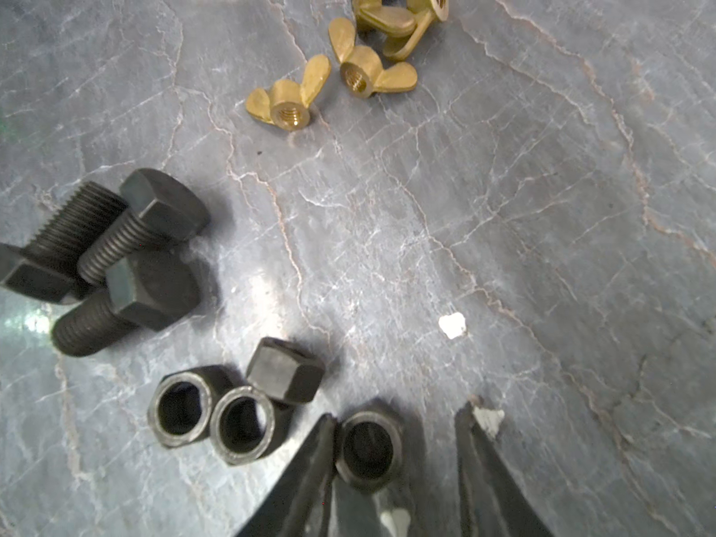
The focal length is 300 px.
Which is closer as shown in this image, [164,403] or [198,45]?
[164,403]

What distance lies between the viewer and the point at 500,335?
100 millimetres

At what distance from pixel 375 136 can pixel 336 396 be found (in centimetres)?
9.4

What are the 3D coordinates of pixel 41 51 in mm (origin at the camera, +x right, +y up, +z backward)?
(-150, 97, -159)

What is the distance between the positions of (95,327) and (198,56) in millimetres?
116

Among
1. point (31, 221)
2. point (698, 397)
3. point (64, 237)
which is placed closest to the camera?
point (698, 397)

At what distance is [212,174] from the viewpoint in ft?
0.43

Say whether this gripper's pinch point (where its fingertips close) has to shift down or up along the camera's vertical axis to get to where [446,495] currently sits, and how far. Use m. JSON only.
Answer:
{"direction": "down", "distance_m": 0.017}

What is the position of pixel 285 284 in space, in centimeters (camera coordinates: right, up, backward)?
(-2.6, -0.5, -11.6)

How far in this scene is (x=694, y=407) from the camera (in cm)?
8.6

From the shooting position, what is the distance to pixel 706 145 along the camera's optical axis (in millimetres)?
101

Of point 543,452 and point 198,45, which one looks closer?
point 543,452

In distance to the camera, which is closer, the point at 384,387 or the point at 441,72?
the point at 384,387

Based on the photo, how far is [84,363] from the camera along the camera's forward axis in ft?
0.40

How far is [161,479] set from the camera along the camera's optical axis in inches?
4.27

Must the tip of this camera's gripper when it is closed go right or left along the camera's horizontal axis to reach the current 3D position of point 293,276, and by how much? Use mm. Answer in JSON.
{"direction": "left", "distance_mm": 34}

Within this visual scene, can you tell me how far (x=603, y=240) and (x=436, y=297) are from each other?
0.06 m

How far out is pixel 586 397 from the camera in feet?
0.30

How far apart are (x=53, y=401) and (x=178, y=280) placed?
62 mm

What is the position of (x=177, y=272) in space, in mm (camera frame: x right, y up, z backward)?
(-63, -1, -114)

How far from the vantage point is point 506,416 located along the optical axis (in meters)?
0.10

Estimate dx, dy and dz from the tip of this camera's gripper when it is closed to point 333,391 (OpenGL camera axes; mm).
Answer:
(-18, 10, -10)

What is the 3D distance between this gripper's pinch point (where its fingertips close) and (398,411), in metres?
0.007

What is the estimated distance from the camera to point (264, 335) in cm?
11.3

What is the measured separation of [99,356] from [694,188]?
0.23 metres

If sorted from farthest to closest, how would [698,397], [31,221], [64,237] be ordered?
[31,221], [64,237], [698,397]

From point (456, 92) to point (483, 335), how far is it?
92 mm
